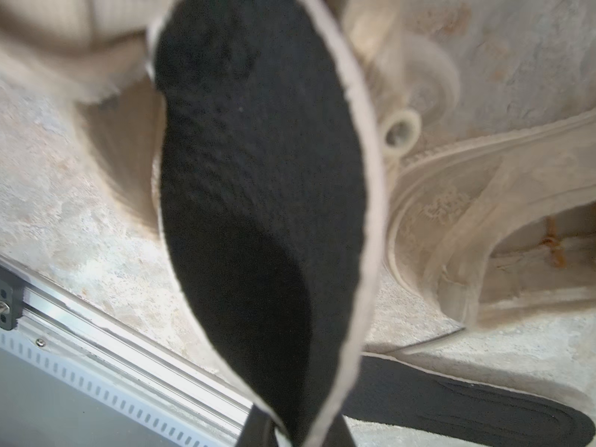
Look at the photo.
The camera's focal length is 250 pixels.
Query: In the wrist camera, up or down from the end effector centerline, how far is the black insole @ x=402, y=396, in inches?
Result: 5.2 inches down.
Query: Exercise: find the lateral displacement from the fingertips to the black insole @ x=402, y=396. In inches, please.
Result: 3.8 inches to the right.
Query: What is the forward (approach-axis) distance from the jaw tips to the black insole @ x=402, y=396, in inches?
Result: 3.1 inches.
